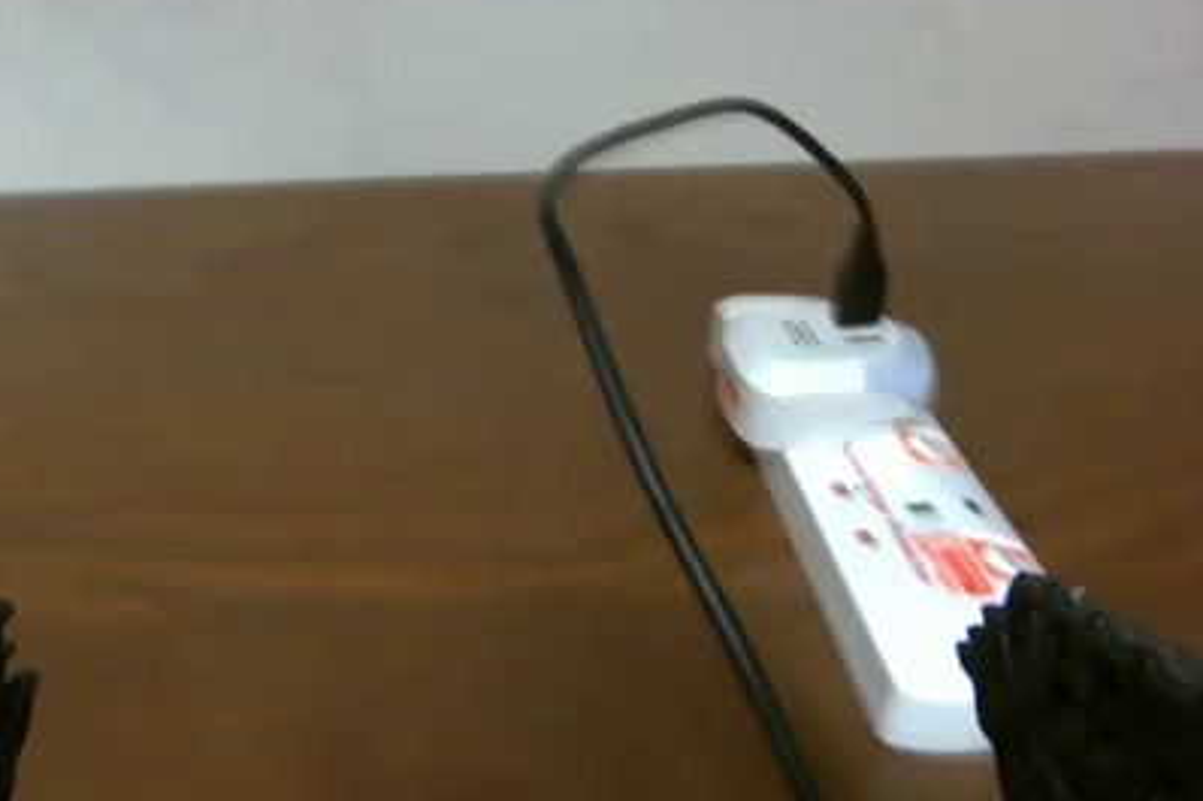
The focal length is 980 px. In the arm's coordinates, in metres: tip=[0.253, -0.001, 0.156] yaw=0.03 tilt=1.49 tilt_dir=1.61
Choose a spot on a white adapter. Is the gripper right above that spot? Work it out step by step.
White adapter: pixel (914, 554)
Where the gripper would land: below the image
Gap right in the image ~ 0.127 m
Gap up in the image ~ 0.161 m
Image right, in the arm's axes = (cos(yaw), sin(yaw)) = (cos(0.03), sin(0.03)) = (1.000, 0.030)
Image up, in the arm's axes = (-sin(yaw), cos(yaw)) = (-0.030, 1.000)
Move = gap right * image right + gap up * image up = 0.127 * (1.000, 0.030) + 0.161 * (-0.030, 1.000) = (0.122, 0.165) m
Target = tip + move = (0.253, -0.001) + (0.122, 0.165) = (0.375, 0.164) m
Distance to move = sqrt(0.122**2 + 0.165**2) = 0.205 m
Lined up (within 0.02 m)? 0.205 >= 0.02, so no
